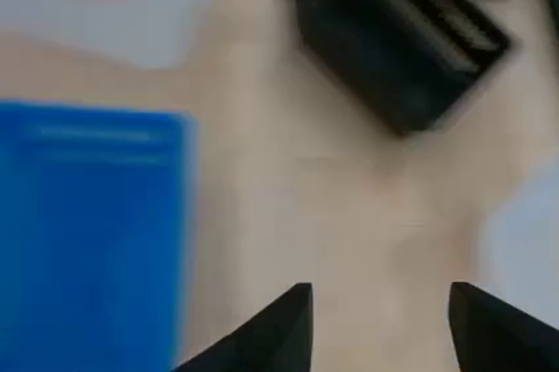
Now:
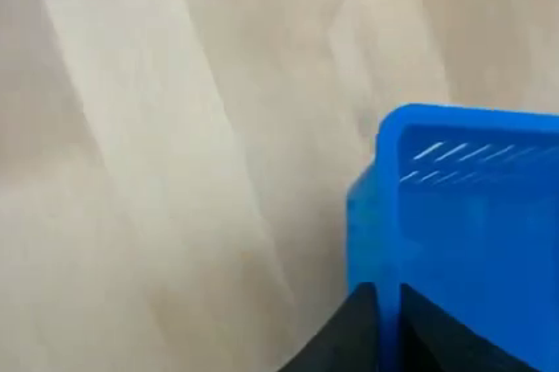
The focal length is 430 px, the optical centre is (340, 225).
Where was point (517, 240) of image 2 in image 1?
out of view
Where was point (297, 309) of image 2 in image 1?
out of view
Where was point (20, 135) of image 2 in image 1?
out of view
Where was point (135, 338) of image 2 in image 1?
out of view
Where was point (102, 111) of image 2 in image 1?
out of view
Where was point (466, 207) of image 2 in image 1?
out of view
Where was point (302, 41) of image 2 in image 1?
out of view
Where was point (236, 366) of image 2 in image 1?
out of view
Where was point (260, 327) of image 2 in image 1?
out of view
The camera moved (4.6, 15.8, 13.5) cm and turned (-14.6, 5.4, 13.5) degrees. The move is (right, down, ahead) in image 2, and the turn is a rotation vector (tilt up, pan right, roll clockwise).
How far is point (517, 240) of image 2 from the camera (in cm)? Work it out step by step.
Match in image 1: out of view, so can't triangulate
Estimated depth ≈ 16.8 cm
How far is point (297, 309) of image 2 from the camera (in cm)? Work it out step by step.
Match in image 1: out of view, so can't triangulate
Estimated depth ≈ 15.7 cm
